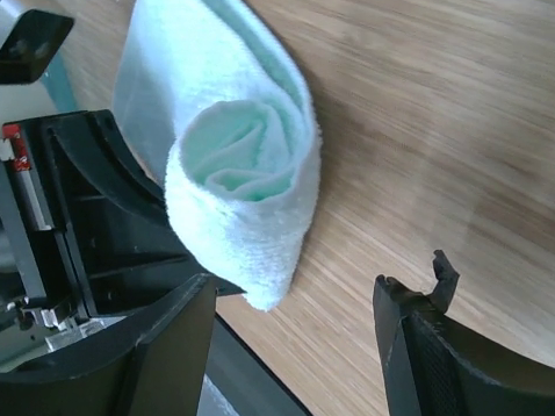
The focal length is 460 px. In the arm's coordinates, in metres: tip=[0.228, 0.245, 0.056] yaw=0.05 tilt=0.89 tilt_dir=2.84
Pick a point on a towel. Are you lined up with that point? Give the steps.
Towel: at (223, 86)
Going straight down, the gripper lands at: (384, 234)
Offset right in the picture: about -0.081 m
Offset up in the picture: about 0.040 m
Picture right, in the arm's axes = (cos(yaw), sin(yaw)) = (cos(0.05), sin(0.05)) = (0.999, 0.050)
Picture up, in the arm's axes = (-sin(yaw), cos(yaw)) = (-0.050, 0.999)
Move = offset right * picture right + offset up * picture up = -0.081 * (0.999, 0.050) + 0.040 * (-0.050, 0.999) = (-0.083, 0.036) m
Goal = tip + move = (0.228, 0.245) + (-0.083, 0.036) = (0.145, 0.281) m
Length of the move = sqrt((-0.083)^2 + 0.036^2) = 0.090 m
Lined up (within 0.02 m)? 0.090 >= 0.02, so no
